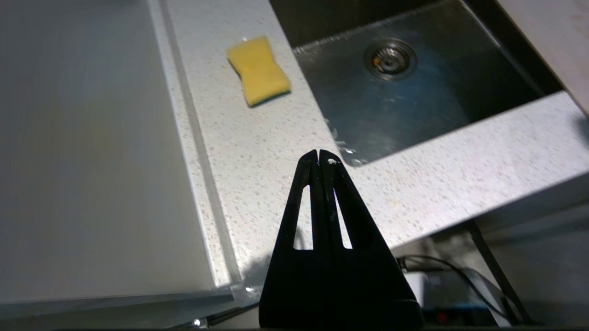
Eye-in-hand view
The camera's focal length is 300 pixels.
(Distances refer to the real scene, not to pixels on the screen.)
Euclidean distance the point at (499,259) to the point at (279,82) - 39 inches
depth to the point at (496,54) - 25 inches
the point at (215,92) observed depth - 16 inches
the point at (460,274) distance from lens - 40 inches
the point at (499,259) depth estimate - 38 inches
depth of the point at (237,63) - 16 inches
3D distance between the point at (237,63) and the point at (545,221) - 32 inches
